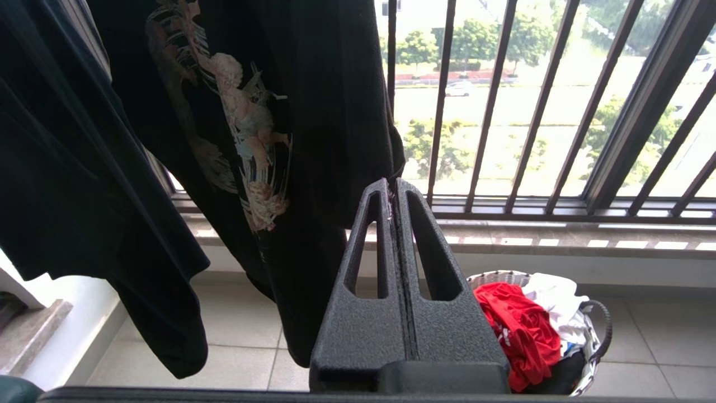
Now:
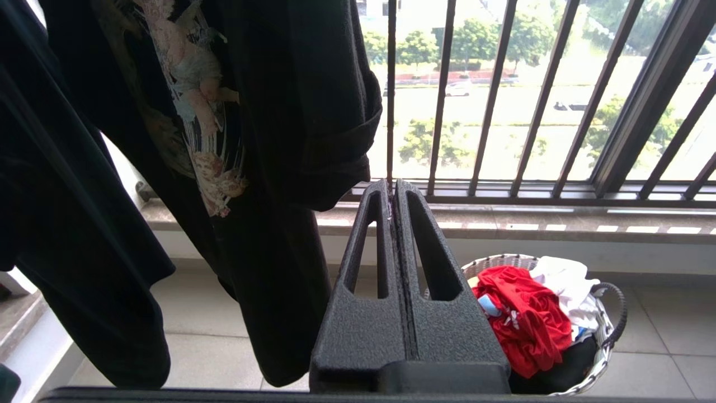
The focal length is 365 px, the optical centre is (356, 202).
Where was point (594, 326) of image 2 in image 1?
[582, 341]
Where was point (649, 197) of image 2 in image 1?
[637, 214]
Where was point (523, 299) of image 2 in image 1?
[515, 316]
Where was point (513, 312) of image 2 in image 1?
[505, 330]
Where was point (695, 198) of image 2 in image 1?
[681, 215]
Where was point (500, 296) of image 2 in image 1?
[493, 314]
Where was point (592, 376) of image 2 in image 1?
[579, 390]
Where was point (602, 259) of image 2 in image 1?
[594, 272]
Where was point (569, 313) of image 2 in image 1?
[558, 329]
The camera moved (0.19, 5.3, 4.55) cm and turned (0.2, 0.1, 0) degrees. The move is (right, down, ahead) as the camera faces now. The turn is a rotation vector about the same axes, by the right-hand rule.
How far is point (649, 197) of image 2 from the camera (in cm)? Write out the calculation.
Same point in image 1: (637, 214)
Lens distortion: small
Corrected for the turn = (637, 214) rotated by (-0.2, -0.1, 0) degrees = (636, 215)
Parallax in y = 215 - 197 = 18 px
Pixels from centre = 215 - 202 = 13 px
Depth = (focal length * move down - pixels from centre * move ahead) / parallax = (365 * 5.3 - 13 * 4.55) / 18 = (1934.5 - 59.15) / 18 = 1875.35 / 18 = 104.2 cm
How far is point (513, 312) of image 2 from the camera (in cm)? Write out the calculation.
Same point in image 1: (505, 330)
Lens distortion: small
Corrected for the turn = (505, 330) rotated by (-0.2, -0.1, 0) degrees = (504, 331)
Parallax in y = 331 - 312 = 19 px
Pixels from centre = 331 - 202 = 129 px
Depth = (focal length * move down - pixels from centre * move ahead) / parallax = (365 * 5.3 - 129 * 4.55) / 19 = (1934.5 - 586.95) / 19 = 1347.55 / 19 = 70.9 cm
